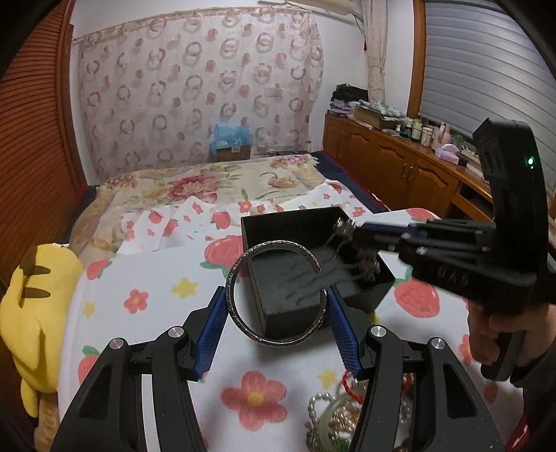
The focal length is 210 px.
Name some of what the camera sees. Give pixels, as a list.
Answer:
- silver bangle [271,289]

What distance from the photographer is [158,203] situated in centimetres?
88.7

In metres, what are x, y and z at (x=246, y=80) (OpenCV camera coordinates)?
(-0.284, -1.400, 1.526)

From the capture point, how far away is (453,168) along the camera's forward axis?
0.934 m

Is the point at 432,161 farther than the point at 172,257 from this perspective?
Yes

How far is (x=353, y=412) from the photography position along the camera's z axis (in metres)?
0.129

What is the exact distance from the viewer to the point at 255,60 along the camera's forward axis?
141.4cm

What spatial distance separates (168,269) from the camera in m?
0.248

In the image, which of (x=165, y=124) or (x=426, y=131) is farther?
(x=165, y=124)

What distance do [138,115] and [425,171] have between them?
89.69 inches

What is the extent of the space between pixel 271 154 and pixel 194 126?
2.673 ft

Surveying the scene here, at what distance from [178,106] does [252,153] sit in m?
0.858

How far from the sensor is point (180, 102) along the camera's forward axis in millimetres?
1442

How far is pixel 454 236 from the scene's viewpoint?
134mm

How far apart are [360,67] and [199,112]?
5.679 feet

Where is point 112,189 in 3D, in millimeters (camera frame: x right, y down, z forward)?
(-899, -256, 888)

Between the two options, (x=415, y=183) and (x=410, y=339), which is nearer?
(x=410, y=339)

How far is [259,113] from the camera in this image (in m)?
1.767
